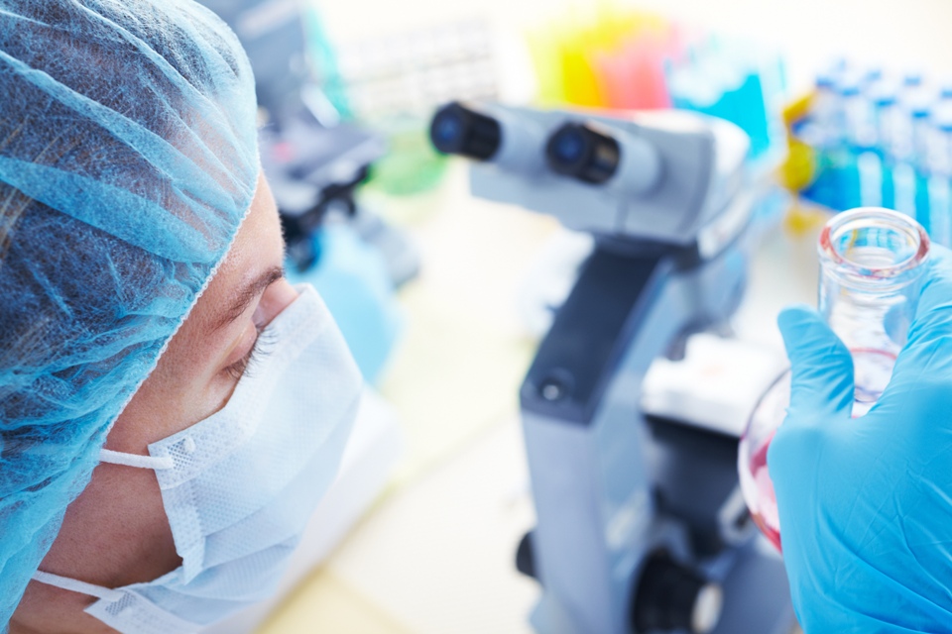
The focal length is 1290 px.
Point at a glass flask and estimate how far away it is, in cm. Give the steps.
Location: (857, 317)
Opposite edges: (753, 516), (904, 216)
Span in pixels = √((904 - 753)² + (516 - 216)²) = 336 px
True span ≈ 10.5 cm
Distance from the camera = focal length × true span / span in pixels = 1290 × 10.5 / 336 = 40.3 cm
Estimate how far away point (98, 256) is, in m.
0.352
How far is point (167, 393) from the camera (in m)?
0.395
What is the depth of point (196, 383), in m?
0.401
